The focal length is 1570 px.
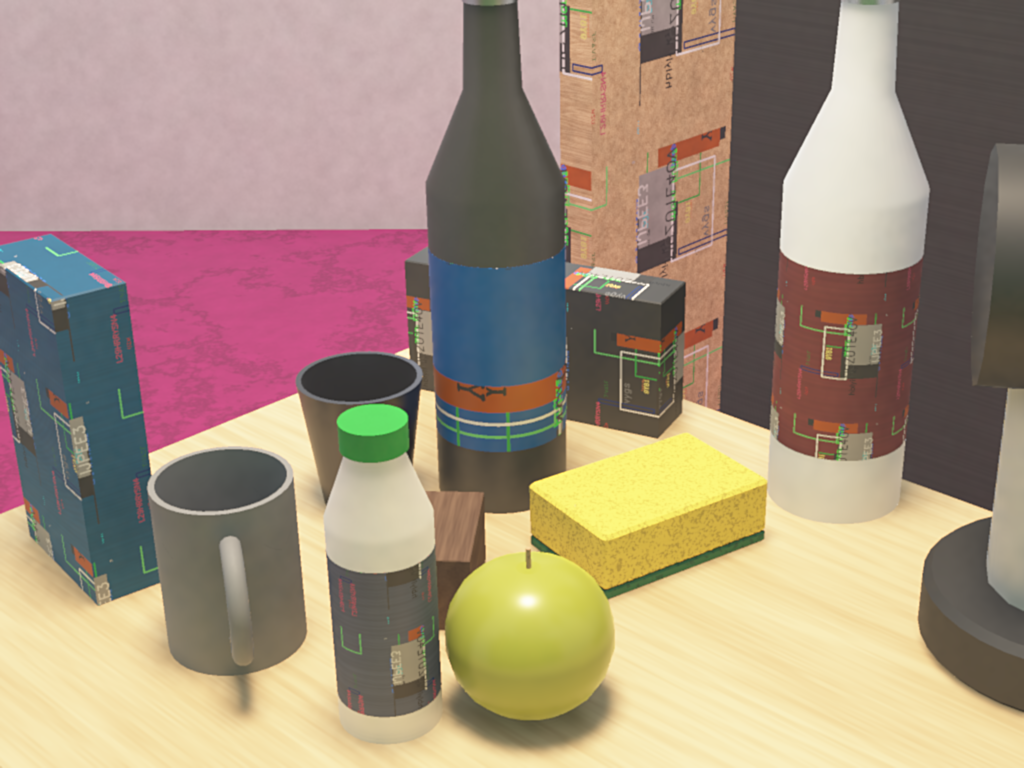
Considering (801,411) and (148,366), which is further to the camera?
(148,366)

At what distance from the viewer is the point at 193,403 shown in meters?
3.242

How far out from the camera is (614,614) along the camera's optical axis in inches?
31.50

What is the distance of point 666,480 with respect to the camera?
0.848 metres

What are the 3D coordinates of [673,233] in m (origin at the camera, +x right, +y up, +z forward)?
(0.290, 0.270, 2.808)

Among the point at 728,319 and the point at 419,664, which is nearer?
the point at 419,664

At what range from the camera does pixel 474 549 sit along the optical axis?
791 mm

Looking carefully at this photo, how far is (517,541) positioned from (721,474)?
0.388 ft

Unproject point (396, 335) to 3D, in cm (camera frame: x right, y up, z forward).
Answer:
(-26.2, 11.0, 354.6)

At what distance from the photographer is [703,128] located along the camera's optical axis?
2.784m

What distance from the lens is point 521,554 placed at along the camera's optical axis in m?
0.720

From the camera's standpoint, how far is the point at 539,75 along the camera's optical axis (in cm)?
401.4

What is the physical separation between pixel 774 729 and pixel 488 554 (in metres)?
0.205

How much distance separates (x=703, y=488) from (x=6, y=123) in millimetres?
3662

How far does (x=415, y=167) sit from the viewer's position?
4.131 m

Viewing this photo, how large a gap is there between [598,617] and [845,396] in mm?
225

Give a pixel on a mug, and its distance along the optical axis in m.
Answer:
[229, 559], 0.708 m

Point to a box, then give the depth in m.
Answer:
(77, 416), 0.772 m

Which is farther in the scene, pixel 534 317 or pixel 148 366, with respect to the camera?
pixel 148 366
